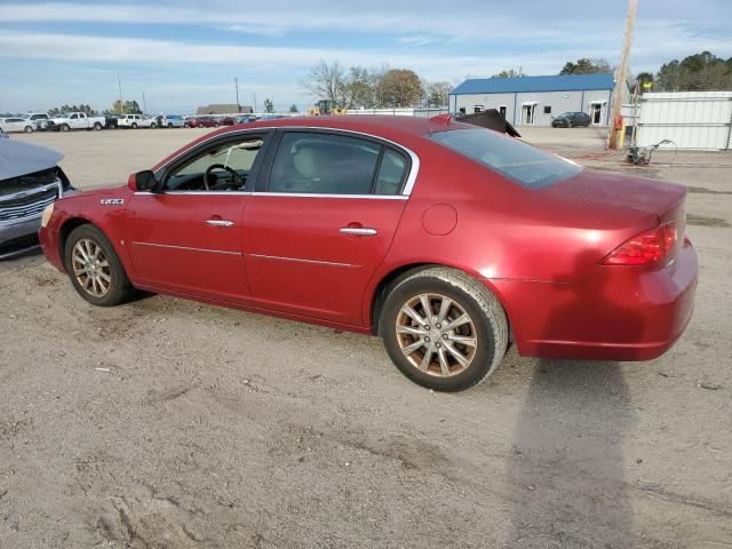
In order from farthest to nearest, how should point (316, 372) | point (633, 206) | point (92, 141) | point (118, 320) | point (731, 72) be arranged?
point (731, 72) → point (92, 141) → point (118, 320) → point (316, 372) → point (633, 206)

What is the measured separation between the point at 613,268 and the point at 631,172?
44.9ft

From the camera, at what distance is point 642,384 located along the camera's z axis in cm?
352

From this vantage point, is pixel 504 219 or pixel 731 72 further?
pixel 731 72

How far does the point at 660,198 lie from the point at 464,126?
4.70ft

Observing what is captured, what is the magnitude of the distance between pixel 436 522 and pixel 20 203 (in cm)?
623

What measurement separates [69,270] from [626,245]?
4.55m

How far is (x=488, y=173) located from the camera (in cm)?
333

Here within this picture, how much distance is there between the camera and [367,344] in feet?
14.0

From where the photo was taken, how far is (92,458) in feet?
9.68

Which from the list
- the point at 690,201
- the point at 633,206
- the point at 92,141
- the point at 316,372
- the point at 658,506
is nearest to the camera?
the point at 658,506

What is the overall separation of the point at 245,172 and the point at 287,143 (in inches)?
31.9

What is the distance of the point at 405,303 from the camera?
3445 millimetres

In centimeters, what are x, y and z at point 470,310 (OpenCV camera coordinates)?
(58, 20, 323)

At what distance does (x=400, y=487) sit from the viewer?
8.79ft

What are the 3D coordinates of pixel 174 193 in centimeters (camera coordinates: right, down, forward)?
(-145, -61, 441)

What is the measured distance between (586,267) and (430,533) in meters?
1.50

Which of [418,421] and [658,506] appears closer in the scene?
[658,506]

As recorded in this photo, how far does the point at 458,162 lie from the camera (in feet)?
11.1

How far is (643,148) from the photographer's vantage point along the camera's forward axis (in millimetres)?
19766

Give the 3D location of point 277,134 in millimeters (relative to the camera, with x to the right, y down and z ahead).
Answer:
(-609, -962, 4016)

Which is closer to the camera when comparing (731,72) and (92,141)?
(92,141)

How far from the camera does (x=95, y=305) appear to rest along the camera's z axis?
5168 mm
